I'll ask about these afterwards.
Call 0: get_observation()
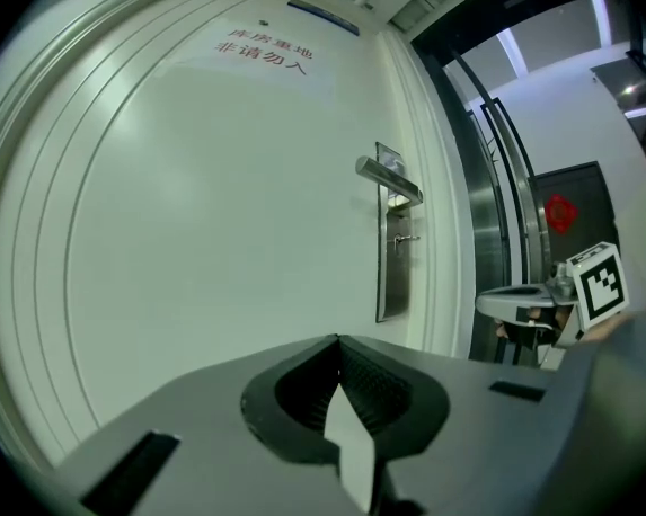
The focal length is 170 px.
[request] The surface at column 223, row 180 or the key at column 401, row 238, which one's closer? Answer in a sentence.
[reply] The surface at column 223, row 180 is nearer.
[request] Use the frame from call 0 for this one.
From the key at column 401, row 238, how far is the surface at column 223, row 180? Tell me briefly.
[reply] About 285 mm.
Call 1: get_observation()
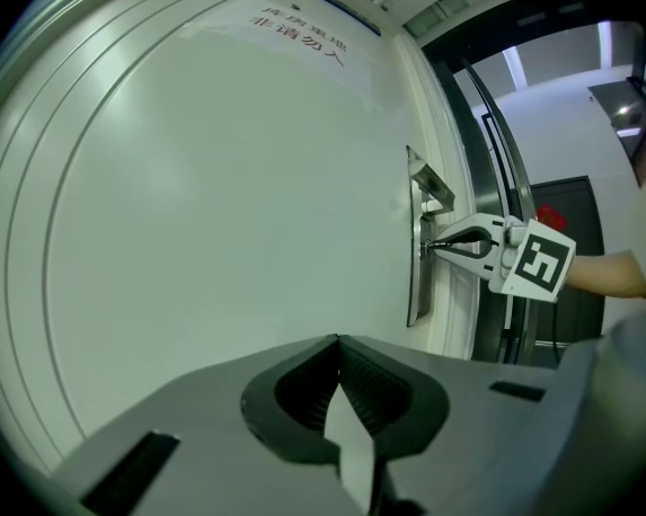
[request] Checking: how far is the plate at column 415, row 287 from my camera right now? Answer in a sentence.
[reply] I'd say 251 mm.
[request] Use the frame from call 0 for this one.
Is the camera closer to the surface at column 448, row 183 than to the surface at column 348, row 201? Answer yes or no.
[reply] no
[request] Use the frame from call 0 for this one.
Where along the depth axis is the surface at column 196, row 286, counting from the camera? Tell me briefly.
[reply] Somewhere near 162 mm.
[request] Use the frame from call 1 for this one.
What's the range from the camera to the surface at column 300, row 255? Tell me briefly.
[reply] Depth: 164 mm.
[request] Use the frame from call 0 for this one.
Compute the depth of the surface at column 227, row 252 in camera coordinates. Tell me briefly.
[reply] Around 178 mm.
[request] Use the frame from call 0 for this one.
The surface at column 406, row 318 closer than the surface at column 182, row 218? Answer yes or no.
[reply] no
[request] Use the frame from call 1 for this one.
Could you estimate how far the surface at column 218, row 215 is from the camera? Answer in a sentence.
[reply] I'd say 129 mm.
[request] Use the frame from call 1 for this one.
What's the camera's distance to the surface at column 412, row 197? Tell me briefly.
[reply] Estimated at 263 mm.
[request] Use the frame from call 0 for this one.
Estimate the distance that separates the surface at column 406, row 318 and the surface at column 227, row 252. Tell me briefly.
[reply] Estimated: 306 mm.
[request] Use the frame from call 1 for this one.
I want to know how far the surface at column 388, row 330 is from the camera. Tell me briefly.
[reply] Around 221 mm.
